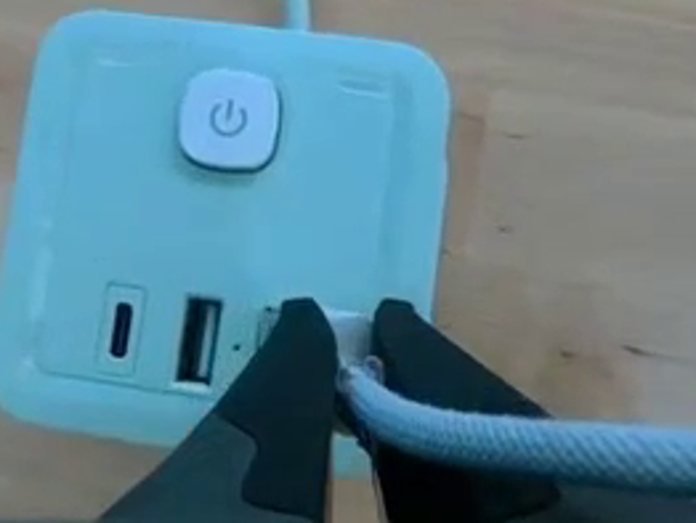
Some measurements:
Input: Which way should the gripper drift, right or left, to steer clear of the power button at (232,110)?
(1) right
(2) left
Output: (1)
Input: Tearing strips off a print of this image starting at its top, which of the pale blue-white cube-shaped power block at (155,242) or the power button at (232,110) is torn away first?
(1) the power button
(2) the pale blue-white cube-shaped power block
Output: (1)
